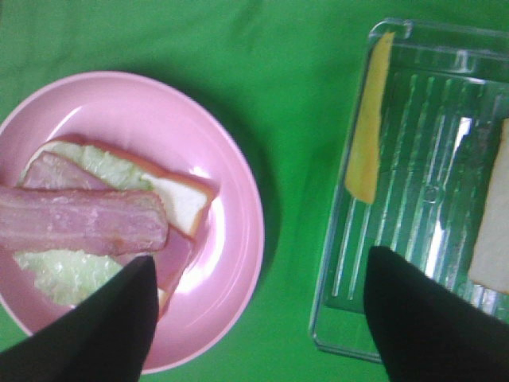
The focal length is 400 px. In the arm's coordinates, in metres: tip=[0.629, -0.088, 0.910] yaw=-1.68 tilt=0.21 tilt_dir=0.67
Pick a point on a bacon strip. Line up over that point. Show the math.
Bacon strip: pixel (114, 223)
Spot straight below the gripper: (284, 170)
Error right in the image: about -0.112 m
Error up in the image: about -0.032 m
Image right, in the arm's axes = (cos(yaw), sin(yaw)) = (cos(-1.68), sin(-1.68)) = (-0.109, -0.994)
Image up, in the arm's axes = (-sin(yaw), cos(yaw)) = (0.994, -0.109)
Move = error right * image right + error up * image up = -0.112 * (-0.109, -0.994) + (-0.032) * (0.994, -0.109) = (-0.020, 0.115) m
New position = tip + move = (0.629, -0.088) + (-0.020, 0.115) = (0.609, 0.027) m
Distance to move = sqrt((-0.020)^2 + 0.115^2) = 0.117 m
Lined up to begin with (within 0.02 m)? 0.117 >= 0.02, so no
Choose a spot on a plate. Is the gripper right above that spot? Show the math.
Plate: pixel (126, 111)
Spot straight below the gripper: (284, 170)
Error right in the image: about -0.114 m
Error up in the image: about 0.040 m
Image right, in the arm's axes = (cos(yaw), sin(yaw)) = (cos(-1.68), sin(-1.68)) = (-0.109, -0.994)
Image up, in the arm's axes = (-sin(yaw), cos(yaw)) = (0.994, -0.109)
Move = error right * image right + error up * image up = -0.114 * (-0.109, -0.994) + 0.040 * (0.994, -0.109) = (0.052, 0.109) m
New position = tip + move = (0.629, -0.088) + (0.052, 0.109) = (0.681, 0.021) m
Distance to move = sqrt(0.052^2 + 0.109^2) = 0.121 m
Lined up (within 0.02 m)? 0.121 >= 0.02, so no
